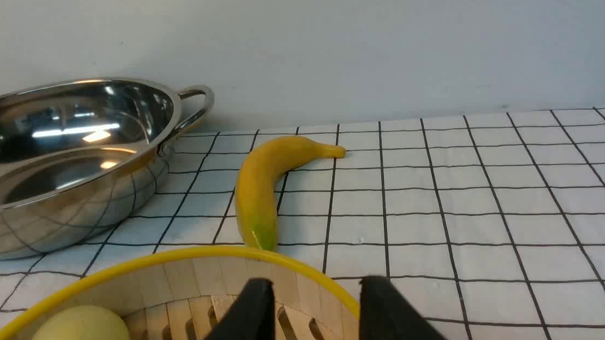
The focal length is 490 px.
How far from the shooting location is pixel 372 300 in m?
0.101

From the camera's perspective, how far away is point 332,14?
20.72 inches

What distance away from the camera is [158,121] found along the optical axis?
0.535m

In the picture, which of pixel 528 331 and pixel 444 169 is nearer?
pixel 528 331

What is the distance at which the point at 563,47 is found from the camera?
530mm

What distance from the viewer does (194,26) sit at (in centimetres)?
54.3

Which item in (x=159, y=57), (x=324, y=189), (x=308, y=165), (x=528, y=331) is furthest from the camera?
(x=159, y=57)

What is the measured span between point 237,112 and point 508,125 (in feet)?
1.015

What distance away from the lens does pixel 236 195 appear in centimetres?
42.8

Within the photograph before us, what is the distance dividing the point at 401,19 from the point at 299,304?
343 mm

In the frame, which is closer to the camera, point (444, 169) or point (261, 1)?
point (444, 169)

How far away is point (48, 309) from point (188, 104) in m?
0.327

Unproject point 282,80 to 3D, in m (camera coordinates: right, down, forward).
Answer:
(-0.023, -0.103, 0.570)

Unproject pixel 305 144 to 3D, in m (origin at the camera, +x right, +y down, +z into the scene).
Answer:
(0.003, -0.026, 0.508)

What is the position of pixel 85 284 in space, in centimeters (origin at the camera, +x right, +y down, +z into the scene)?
(-13.1, 6.9, 29.6)

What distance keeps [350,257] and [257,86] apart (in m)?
0.268

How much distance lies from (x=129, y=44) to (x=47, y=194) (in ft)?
0.803

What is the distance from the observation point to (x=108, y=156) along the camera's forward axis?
55.7cm

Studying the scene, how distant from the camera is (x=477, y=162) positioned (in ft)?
1.598

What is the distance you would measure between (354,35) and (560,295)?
12.93 inches

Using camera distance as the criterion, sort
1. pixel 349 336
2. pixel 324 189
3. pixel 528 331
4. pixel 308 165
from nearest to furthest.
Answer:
pixel 349 336, pixel 528 331, pixel 324 189, pixel 308 165

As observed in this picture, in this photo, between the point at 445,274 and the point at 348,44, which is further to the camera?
the point at 348,44

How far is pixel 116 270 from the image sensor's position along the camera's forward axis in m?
0.303
